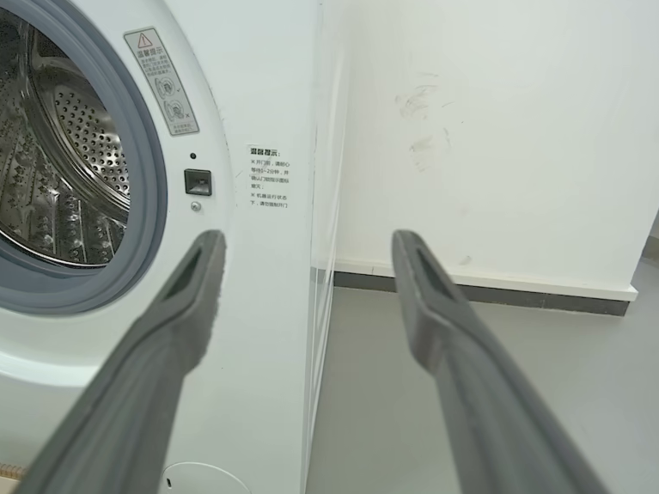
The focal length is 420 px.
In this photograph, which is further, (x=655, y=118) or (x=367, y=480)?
(x=655, y=118)

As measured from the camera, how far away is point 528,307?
104.6 centimetres

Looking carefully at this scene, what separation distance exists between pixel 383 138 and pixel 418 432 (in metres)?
0.558

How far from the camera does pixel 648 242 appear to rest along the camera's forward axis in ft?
4.302

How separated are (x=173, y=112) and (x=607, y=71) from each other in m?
0.813

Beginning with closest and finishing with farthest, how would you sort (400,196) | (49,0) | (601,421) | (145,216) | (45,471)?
(45,471), (49,0), (145,216), (601,421), (400,196)

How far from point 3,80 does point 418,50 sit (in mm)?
731

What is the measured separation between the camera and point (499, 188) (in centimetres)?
91.6

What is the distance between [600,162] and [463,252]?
0.322 meters

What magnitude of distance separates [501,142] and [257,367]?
0.695 meters

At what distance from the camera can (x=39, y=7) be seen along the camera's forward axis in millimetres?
292

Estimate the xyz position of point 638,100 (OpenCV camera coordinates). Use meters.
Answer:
(0.577, -0.273, 0.802)

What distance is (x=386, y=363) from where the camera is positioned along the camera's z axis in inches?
34.18

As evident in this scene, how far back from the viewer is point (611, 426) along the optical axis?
0.763 meters

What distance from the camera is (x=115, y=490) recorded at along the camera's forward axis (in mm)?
60

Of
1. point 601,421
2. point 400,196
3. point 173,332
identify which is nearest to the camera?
point 173,332

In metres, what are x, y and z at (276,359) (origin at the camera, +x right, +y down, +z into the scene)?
(-0.051, 0.106, 0.412)

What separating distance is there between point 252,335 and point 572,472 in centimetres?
36.0

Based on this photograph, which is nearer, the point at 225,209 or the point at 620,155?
the point at 225,209

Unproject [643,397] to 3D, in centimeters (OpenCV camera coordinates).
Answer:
(57.5, 27.6, 82.2)

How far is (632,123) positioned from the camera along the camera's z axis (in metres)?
0.823

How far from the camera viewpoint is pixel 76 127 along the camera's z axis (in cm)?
74.0

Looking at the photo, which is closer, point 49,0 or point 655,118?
point 49,0
